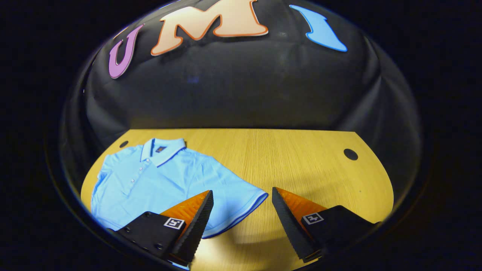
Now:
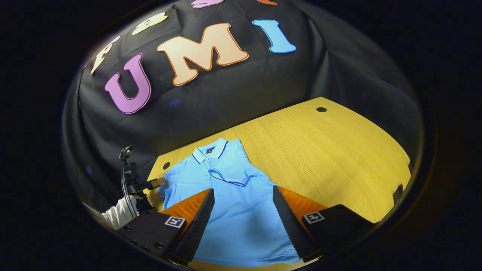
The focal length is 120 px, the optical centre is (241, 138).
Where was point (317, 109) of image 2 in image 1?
[344, 151]
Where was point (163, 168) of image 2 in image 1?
[120, 145]
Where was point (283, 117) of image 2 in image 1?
[286, 143]
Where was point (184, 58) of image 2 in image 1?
[177, 25]
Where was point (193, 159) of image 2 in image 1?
[140, 152]
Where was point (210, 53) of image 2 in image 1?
[210, 21]
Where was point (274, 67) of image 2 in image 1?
[306, 59]
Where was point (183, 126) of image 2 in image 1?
[152, 107]
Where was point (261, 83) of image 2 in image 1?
[275, 76]
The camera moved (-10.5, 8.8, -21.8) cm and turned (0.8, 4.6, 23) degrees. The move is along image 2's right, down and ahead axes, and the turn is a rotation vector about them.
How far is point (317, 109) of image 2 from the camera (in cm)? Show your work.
In image 1: (344, 151)
Lens distortion: too large to triangulate
Depth ≈ 50.7 cm
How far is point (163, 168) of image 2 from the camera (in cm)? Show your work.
In image 1: (120, 145)
Lens distortion: too large to triangulate
Depth ≈ 48.9 cm
